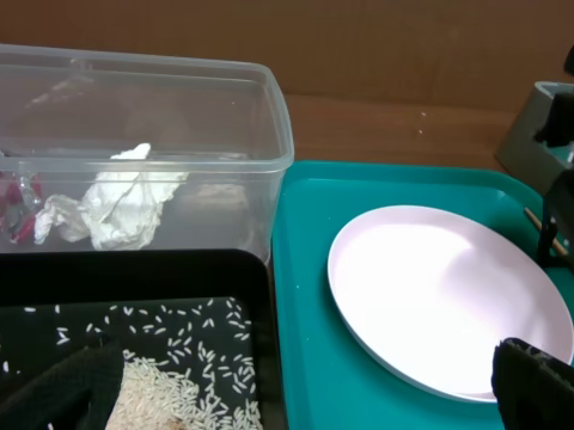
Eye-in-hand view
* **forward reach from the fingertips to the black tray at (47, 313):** 5.1 in
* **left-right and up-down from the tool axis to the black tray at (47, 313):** 6.8 in to the left, 3.8 in down
